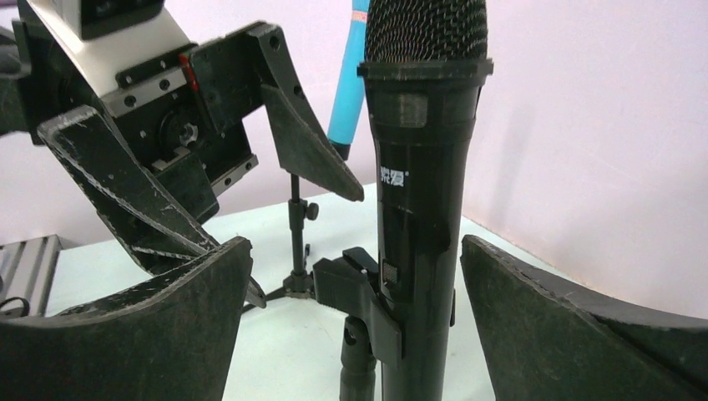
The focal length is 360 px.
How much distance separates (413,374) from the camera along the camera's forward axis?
17.4 centimetres

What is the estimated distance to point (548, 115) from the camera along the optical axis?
0.580 metres

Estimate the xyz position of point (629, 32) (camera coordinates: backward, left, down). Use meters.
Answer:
(-0.467, -0.357, -0.223)

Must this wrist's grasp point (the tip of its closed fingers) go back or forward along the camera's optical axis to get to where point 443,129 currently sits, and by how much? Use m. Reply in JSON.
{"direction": "back", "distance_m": 0.023}

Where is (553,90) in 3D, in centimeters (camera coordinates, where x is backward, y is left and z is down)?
(-56.7, -31.2, -17.7)

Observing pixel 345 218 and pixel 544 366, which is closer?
pixel 544 366

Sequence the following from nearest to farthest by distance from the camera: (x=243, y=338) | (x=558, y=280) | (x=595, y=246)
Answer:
(x=558, y=280) < (x=243, y=338) < (x=595, y=246)

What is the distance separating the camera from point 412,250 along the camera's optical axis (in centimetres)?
14.8

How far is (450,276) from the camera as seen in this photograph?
6.26 inches

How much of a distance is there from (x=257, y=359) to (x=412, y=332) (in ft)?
1.026

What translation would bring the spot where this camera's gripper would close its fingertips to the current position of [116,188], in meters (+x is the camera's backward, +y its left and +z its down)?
(-0.009, 0.106, -0.023)

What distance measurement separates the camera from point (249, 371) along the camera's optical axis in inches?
15.80

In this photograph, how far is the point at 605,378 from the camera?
0.065 meters

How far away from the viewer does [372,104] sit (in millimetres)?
133

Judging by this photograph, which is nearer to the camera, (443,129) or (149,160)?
(443,129)

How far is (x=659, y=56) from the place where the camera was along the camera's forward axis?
445mm

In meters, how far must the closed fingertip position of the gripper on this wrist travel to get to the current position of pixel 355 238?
0.513

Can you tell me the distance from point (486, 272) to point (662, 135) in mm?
497

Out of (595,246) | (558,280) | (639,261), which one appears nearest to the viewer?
(558,280)

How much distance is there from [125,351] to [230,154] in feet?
0.647

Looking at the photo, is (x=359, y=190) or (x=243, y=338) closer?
(x=359, y=190)

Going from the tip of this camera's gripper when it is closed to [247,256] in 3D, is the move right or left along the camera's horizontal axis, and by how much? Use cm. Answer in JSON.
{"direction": "left", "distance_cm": 4.3}

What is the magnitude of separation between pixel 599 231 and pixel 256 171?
64.8cm

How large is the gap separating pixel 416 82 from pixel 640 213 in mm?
535

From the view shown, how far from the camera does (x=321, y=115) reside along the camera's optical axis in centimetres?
81.3

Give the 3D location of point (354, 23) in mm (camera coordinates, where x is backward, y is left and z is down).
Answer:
(-380, 3, -189)

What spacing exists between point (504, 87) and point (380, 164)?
1.935 ft
